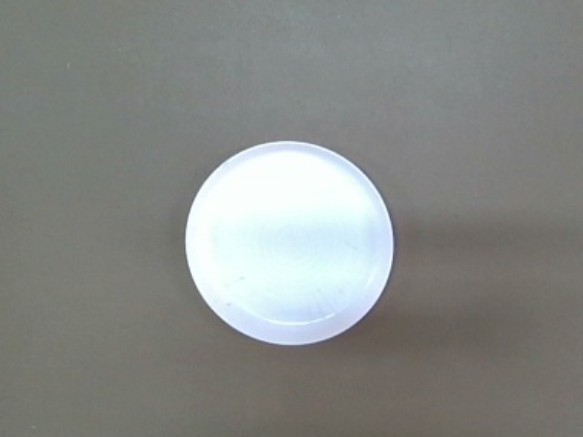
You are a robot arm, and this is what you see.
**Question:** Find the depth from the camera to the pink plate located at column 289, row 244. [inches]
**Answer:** Close to 21.5in.

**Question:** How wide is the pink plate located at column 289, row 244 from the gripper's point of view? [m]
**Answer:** It measures about 0.185m.

